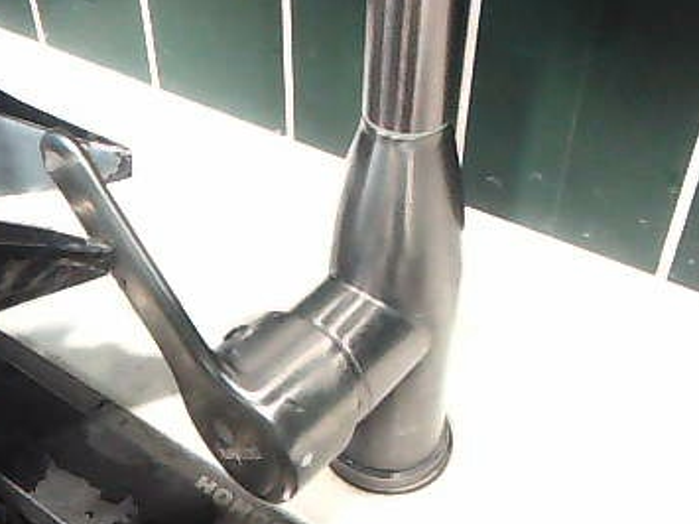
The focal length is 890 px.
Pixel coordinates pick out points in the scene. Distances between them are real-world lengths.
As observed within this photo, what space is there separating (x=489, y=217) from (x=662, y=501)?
0.113m

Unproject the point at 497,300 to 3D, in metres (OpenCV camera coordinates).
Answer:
(0.056, 0.014, 0.347)

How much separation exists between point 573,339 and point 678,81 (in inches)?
4.14

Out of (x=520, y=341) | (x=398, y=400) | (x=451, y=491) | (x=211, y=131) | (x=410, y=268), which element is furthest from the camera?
(x=211, y=131)

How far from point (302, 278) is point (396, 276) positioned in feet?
0.452

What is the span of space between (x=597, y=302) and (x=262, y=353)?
0.138 m

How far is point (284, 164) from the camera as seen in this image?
0.371m

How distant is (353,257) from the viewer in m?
0.257

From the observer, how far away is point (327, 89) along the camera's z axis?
0.352 metres

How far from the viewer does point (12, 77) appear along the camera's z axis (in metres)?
0.447

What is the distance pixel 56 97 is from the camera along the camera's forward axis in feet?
1.421

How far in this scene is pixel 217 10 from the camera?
36.0 cm

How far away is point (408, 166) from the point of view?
23.7cm

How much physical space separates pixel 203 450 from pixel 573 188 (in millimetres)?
160

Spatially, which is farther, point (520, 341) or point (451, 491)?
point (520, 341)

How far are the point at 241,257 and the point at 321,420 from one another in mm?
172

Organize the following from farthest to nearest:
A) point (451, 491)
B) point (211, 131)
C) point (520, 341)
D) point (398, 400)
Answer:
1. point (211, 131)
2. point (520, 341)
3. point (451, 491)
4. point (398, 400)

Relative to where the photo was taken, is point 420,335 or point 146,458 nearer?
point 420,335

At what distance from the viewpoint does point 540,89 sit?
0.987 feet

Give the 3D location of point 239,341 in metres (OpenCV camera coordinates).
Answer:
(-0.030, 0.022, 0.244)

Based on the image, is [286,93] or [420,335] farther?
[286,93]

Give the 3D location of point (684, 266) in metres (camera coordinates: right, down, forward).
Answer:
(0.111, 0.001, 0.312)

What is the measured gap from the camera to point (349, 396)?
249 millimetres
